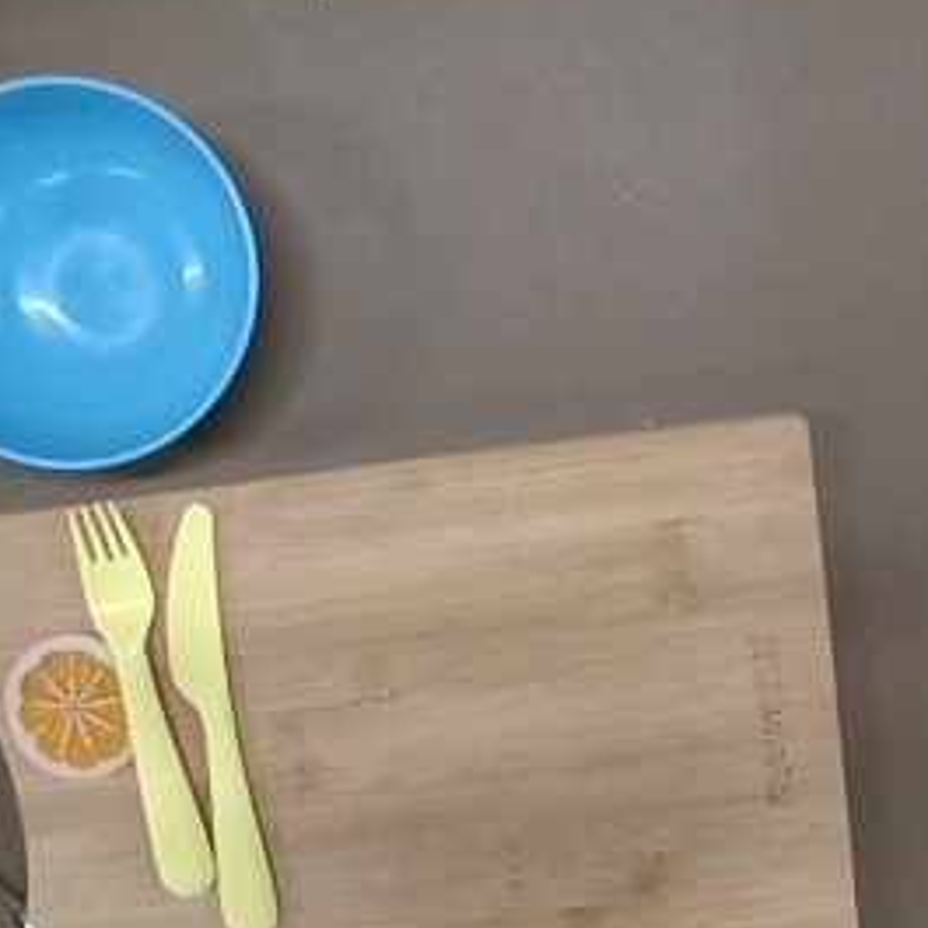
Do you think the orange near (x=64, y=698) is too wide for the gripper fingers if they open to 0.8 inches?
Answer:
Yes.
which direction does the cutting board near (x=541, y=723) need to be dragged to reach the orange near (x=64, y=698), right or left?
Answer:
Left.
